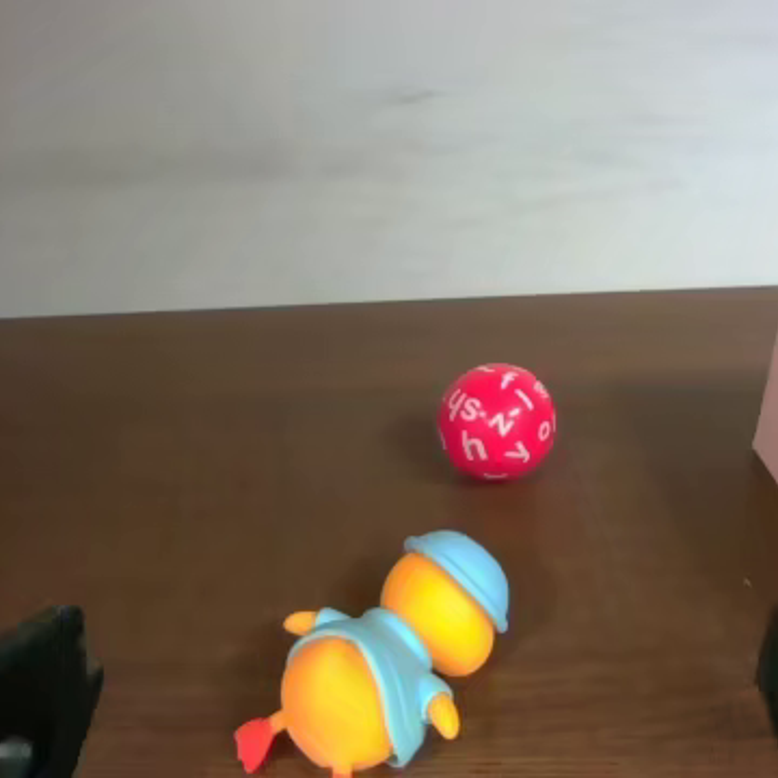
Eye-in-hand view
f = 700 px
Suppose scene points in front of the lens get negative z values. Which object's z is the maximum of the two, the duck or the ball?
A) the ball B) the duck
B
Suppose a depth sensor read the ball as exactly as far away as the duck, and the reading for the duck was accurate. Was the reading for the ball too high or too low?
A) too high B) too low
B
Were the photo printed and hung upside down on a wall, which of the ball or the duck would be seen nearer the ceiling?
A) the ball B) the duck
B
